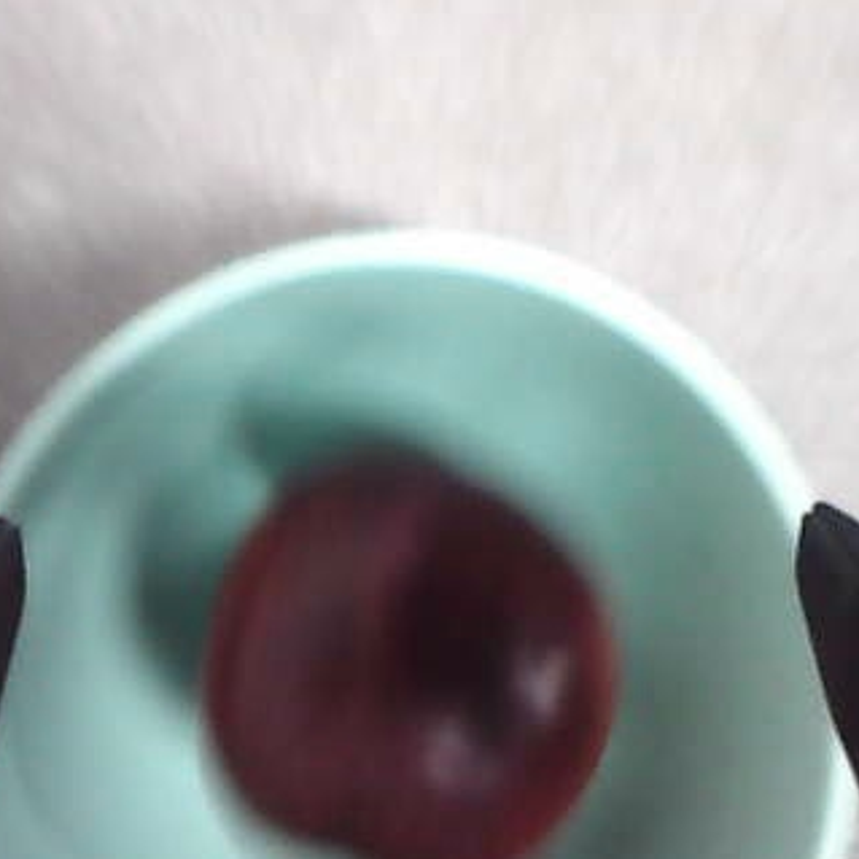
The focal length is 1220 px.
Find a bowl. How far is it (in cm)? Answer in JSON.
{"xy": [706, 440], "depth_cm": 17.3}
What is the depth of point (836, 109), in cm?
23.9
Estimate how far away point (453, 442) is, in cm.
20.6
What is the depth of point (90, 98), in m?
0.230
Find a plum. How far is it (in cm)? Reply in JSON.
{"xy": [413, 669], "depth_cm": 15.7}
